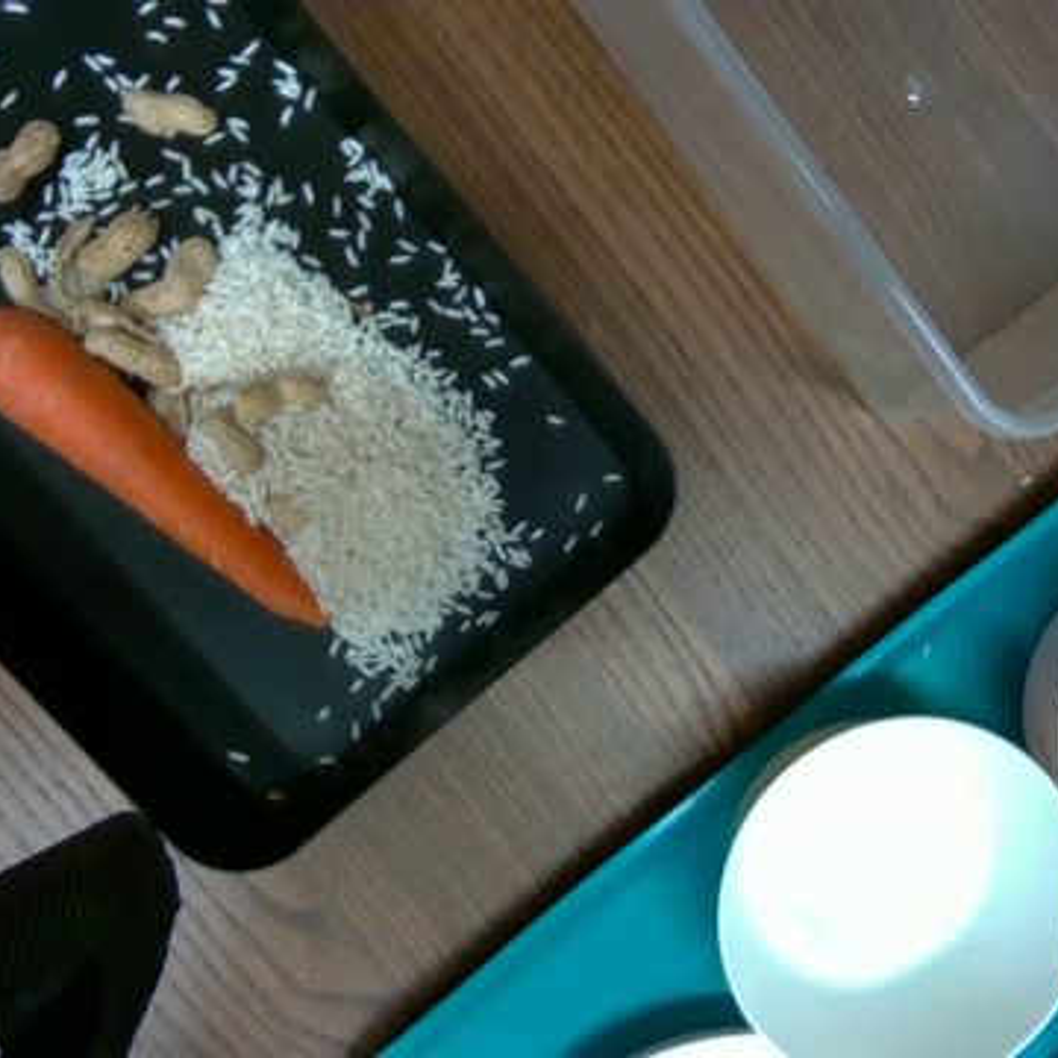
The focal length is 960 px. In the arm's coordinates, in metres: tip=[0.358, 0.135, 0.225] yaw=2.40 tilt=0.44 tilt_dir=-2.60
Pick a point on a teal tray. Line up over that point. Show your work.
Teal tray: at (603, 985)
Spot straight below the gripper: (537, 607)
Offset right in the picture ~ 0.025 m
Offset up in the picture ~ -0.133 m
Picture right, in the arm's axes = (cos(yaw), sin(yaw)) = (cos(2.40), sin(2.40)) = (-0.737, 0.675)
Picture up, in the arm's axes = (-sin(yaw), cos(yaw)) = (-0.675, -0.737)
Move = offset right * picture right + offset up * picture up = 0.025 * (-0.737, 0.675) + (-0.133) * (-0.675, -0.737) = (0.071, 0.115) m
Target = tip + move = (0.358, 0.135) + (0.071, 0.115) = (0.429, 0.250) m
Length of the move = sqrt(0.071**2 + 0.115**2) = 0.135 m
Lined up before moving (within 0.02 m)? 0.135 >= 0.02, so no
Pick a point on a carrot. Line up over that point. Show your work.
Carrot: at (54, 392)
Spot straight below the gripper: (537, 607)
Offset right in the picture ~ -0.143 m
Offset up in the picture ~ 0.066 m
Picture right, in the arm's axes = (cos(yaw), sin(yaw)) = (cos(2.40), sin(2.40)) = (-0.737, 0.675)
Picture up, in the arm's axes = (-sin(yaw), cos(yaw)) = (-0.675, -0.737)
Move = offset right * picture right + offset up * picture up = -0.143 * (-0.737, 0.675) + 0.066 * (-0.675, -0.737) = (0.061, -0.145) m
Target = tip + move = (0.358, 0.135) + (0.061, -0.145) = (0.419, -0.010) m
Length of the move = sqrt(0.061**2 + (-0.145)**2) = 0.157 m
Lined up before moving (within 0.02 m)? 0.157 >= 0.02, so no
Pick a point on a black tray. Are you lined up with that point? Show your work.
Black tray: at (166, 671)
Spot straight below the gripper: (537, 607)
Offset right in the picture ~ -0.120 m
Offset up in the picture ~ -0.022 m
Picture right, in the arm's axes = (cos(yaw), sin(yaw)) = (cos(2.40), sin(2.40)) = (-0.737, 0.675)
Picture up, in the arm's axes = (-sin(yaw), cos(yaw)) = (-0.675, -0.737)
Move = offset right * picture right + offset up * picture up = -0.120 * (-0.737, 0.675) + (-0.022) * (-0.675, -0.737) = (0.103, -0.065) m
Target = tip + move = (0.358, 0.135) + (0.103, -0.065) = (0.461, 0.070) m
Length of the move = sqrt(0.103**2 + (-0.065)**2) = 0.122 m
Lined up (within 0.02 m)? 0.122 >= 0.02, so no
